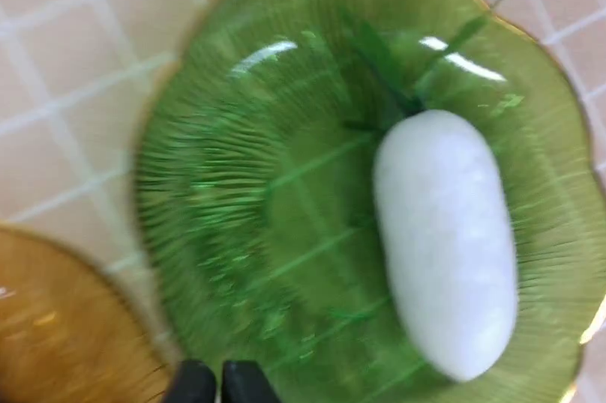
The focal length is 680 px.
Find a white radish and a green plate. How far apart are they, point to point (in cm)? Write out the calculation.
White radish: pixel (446, 239), depth ~ 28.3 cm
Green plate: pixel (232, 211), depth ~ 30.2 cm
Difference in the image plane ~ 8.9 cm
Depth difference = 30.2 - 28.3 = 1.9 cm
Total distance = sqrt(difference in the image plane**2 + depth difference**2) = sqrt(8.9**2 + 1.9**2) = 9.1 cm
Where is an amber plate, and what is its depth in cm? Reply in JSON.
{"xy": [22, 294], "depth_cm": 26.4}
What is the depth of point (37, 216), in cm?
28.9
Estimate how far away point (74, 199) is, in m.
0.294
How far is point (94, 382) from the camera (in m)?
0.267
